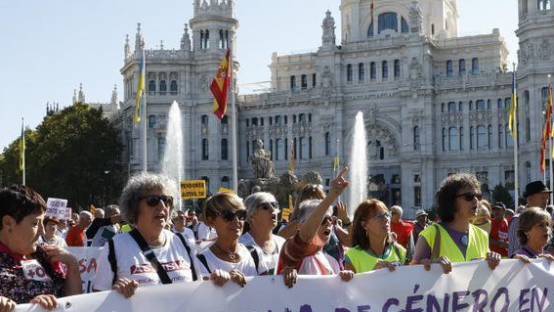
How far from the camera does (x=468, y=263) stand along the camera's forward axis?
21.5ft

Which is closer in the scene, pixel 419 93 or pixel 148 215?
pixel 148 215

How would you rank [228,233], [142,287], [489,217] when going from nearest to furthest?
[142,287], [228,233], [489,217]

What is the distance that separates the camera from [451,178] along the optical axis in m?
7.13

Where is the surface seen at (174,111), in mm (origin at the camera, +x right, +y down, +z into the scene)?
(-9534, -4182, 79681)

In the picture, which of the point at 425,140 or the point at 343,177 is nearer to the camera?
the point at 343,177

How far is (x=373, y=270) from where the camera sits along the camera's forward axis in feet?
20.6

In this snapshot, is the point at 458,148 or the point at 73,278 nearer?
the point at 73,278

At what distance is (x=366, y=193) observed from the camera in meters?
78.6

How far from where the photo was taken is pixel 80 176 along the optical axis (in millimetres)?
80664

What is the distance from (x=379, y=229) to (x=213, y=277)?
2073mm

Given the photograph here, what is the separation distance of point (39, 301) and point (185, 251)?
140 cm

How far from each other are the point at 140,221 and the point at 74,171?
7677 cm

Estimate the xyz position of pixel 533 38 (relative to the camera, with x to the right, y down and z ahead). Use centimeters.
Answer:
(2183, -996, 7122)

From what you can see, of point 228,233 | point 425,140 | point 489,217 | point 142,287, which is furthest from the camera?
point 425,140

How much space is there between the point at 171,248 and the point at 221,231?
42cm

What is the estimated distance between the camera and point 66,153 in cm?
8036

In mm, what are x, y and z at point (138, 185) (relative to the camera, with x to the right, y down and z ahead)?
(-957, 204, 5916)

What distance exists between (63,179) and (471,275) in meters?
76.9

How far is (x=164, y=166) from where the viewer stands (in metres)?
80.1

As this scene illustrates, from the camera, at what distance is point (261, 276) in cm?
559

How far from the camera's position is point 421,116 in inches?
3105

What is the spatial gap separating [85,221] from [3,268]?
11.5 metres
